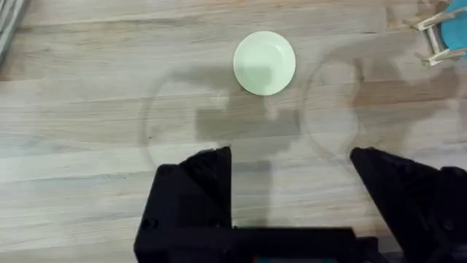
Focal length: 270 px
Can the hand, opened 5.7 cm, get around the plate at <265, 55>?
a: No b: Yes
a
